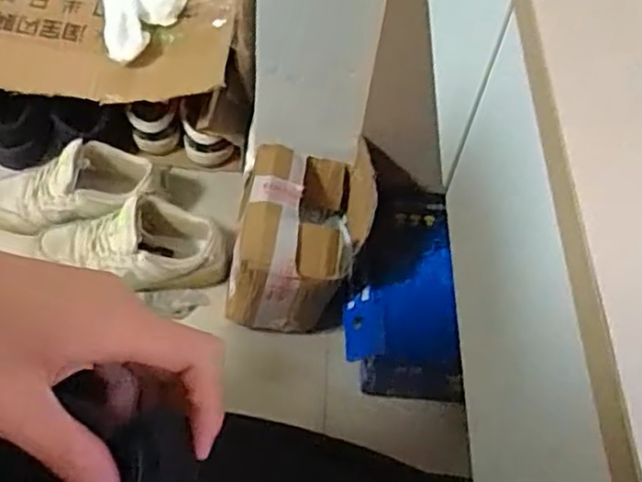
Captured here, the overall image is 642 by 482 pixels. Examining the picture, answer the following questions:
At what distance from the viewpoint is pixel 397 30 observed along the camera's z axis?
0.831 m

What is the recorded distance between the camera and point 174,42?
1.009m

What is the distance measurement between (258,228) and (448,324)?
27.3cm

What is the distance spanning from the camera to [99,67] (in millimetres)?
1000

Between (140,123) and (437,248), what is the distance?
0.504m

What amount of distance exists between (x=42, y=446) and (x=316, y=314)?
2.329ft

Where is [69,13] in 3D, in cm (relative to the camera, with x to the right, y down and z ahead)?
(-37.4, -33.8, 101.0)

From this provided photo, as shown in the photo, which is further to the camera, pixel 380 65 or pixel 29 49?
pixel 29 49

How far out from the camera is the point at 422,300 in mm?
908

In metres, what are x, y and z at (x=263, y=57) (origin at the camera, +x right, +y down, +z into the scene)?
(-0.077, -0.248, 0.927)

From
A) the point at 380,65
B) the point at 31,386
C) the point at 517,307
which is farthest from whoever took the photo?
the point at 380,65

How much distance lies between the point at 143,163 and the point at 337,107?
0.315 metres

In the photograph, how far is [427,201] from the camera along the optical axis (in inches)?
39.08

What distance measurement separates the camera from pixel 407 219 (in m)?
0.997

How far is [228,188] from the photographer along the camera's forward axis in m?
1.134

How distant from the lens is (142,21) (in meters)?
1.009

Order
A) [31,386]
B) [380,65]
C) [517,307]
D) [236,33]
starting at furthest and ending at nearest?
[236,33] > [380,65] > [517,307] > [31,386]

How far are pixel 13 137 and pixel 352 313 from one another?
1.960 feet

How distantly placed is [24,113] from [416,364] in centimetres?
70.6

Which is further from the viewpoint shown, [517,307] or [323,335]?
[323,335]

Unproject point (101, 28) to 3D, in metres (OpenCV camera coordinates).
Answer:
(-0.326, -0.316, 1.011)

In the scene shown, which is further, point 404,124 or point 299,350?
point 299,350

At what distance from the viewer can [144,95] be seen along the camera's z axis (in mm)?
997
